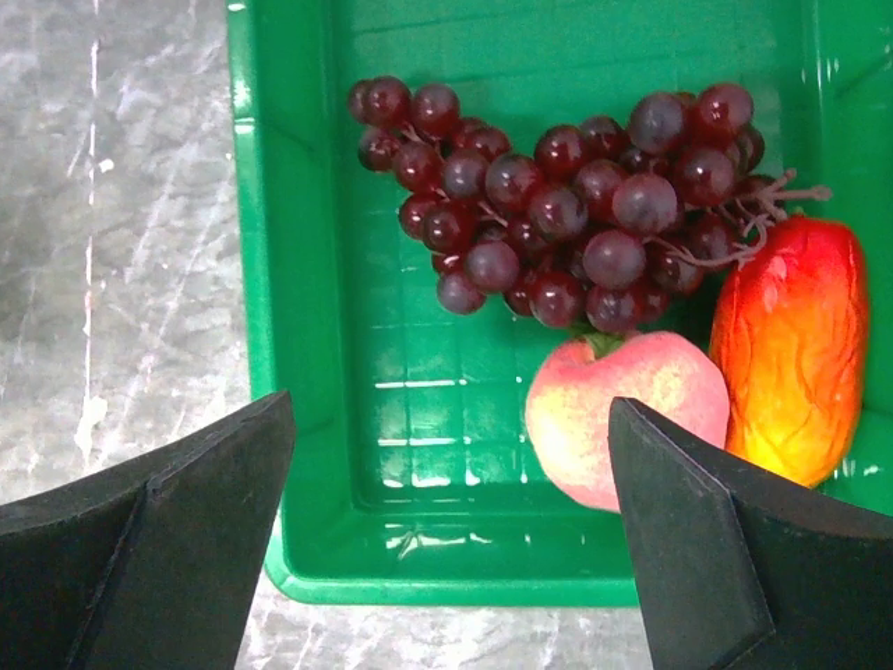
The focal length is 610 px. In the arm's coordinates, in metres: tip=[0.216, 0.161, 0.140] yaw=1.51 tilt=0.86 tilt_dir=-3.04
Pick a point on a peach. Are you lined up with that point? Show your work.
Peach: pixel (657, 370)
Where the gripper would land if lowered vertically: (515, 366)
Offset right in the image ~ 0.056 m
Offset up in the image ~ 0.004 m
Image right, in the arm's axes = (cos(yaw), sin(yaw)) = (cos(1.51), sin(1.51)) = (0.061, 0.998)
Image up, in the arm's axes = (-sin(yaw), cos(yaw)) = (-0.998, 0.061)
Move = offset right * image right + offset up * image up = 0.056 * (0.061, 0.998) + 0.004 * (-0.998, 0.061) = (-0.001, 0.056) m
Target = tip + move = (0.216, 0.161) + (-0.001, 0.056) = (0.215, 0.217) m
Length of the move = sqrt((-0.001)**2 + 0.056**2) = 0.056 m
Lined up (within 0.02 m)? 0.056 >= 0.02, so no
